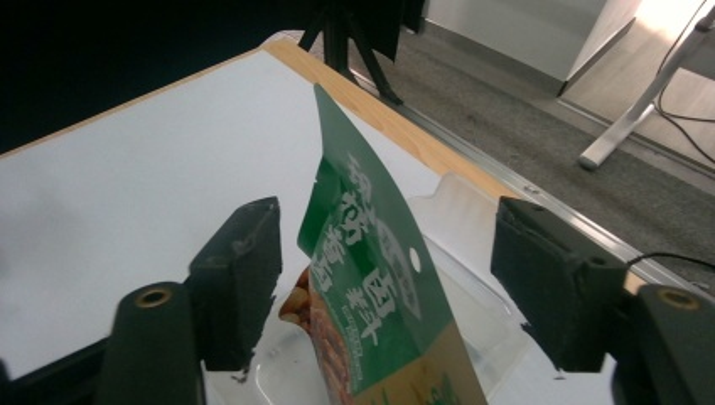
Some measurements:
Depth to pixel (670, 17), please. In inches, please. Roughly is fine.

67

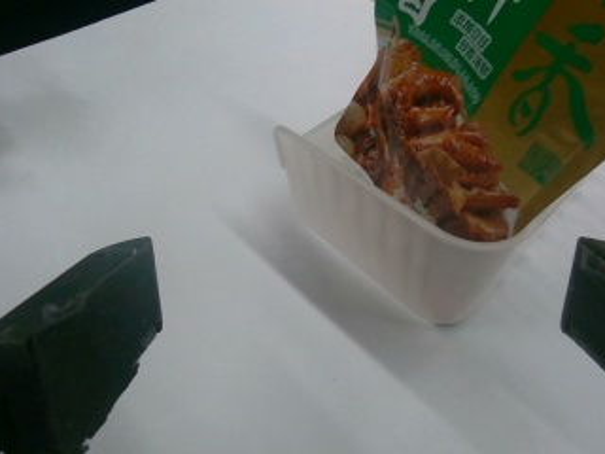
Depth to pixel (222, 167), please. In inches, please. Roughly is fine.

13

